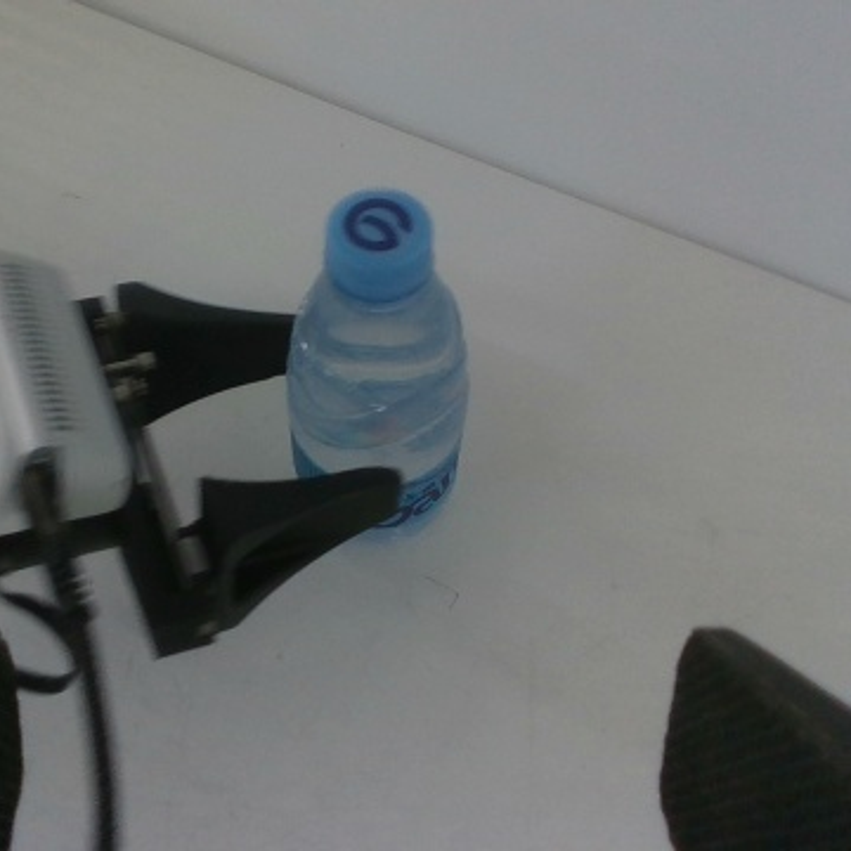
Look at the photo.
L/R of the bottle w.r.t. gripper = Right
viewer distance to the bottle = 13.2 inches
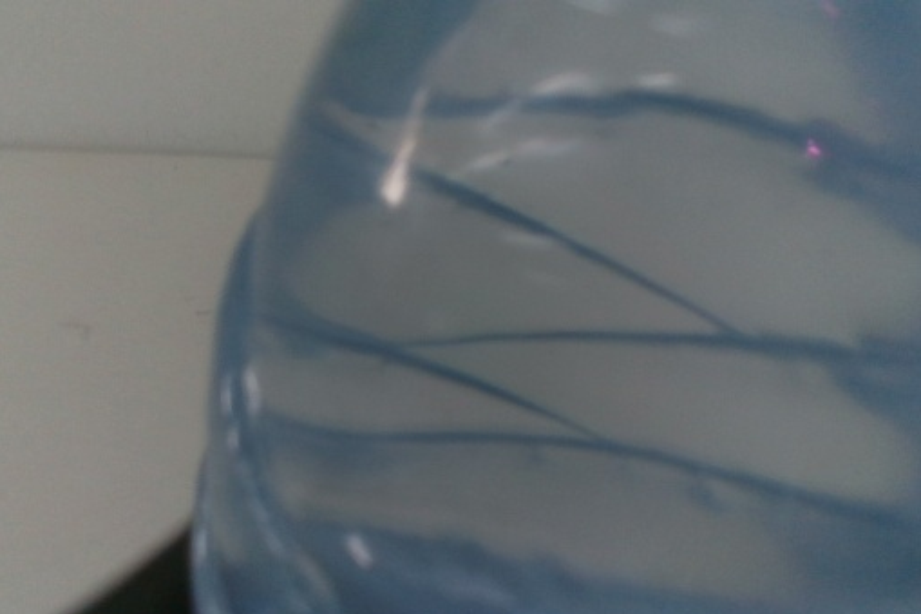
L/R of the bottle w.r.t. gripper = Right
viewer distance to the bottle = 8.1 inches
